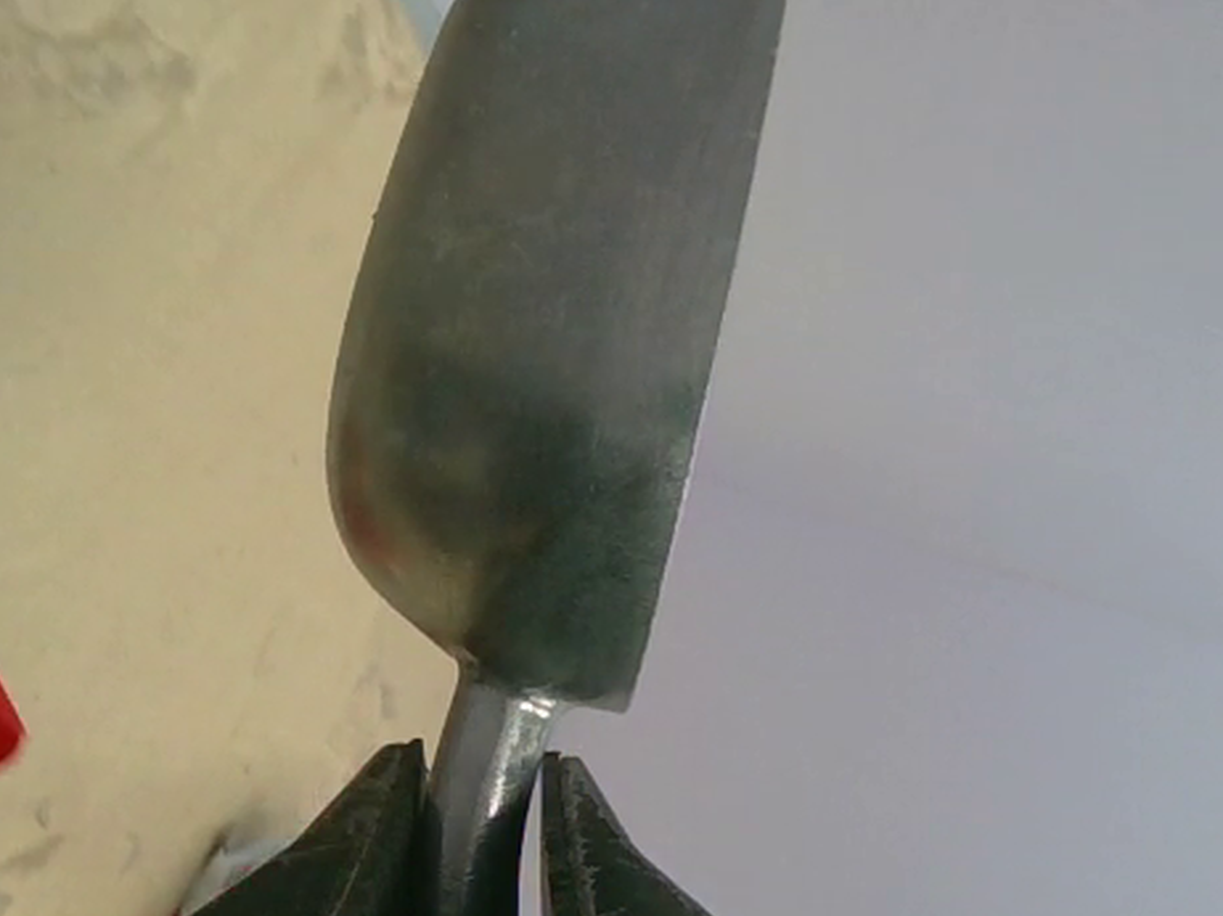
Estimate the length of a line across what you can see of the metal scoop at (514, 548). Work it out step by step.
Actual span ≈ 3.4 cm
Opposite edges: (338, 514), (660, 577)
Span in pixels = √((660 − 338)² + (577 − 514)²) = 328 px
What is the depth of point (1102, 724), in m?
0.88
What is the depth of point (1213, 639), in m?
0.86
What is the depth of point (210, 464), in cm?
45.6
